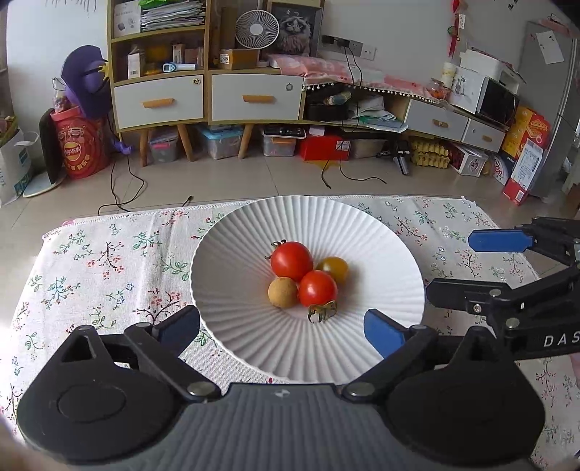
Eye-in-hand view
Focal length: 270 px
Find the distance between the floral tablecloth at (109,268) and the camera. In millimetres, please. -> Roughly 253 mm.
I'm about to grab the small tan round fruit at (283,292). How wide is it? In millimetres, please. -> Roughly 25 mm.
From the camera, how far is the white ribbed plate at (254,348)? In millimetres, please. -> Roughly 181 mm.
Work out how far the yellow-orange tomato at (335,268) is from the camera's viewpoint. In millimetres, please. -> Roughly 245 mm.
what is distance of the small tan round fruit at (283,292) to the camera
In millimetres, please. -> Roughly 227 mm.
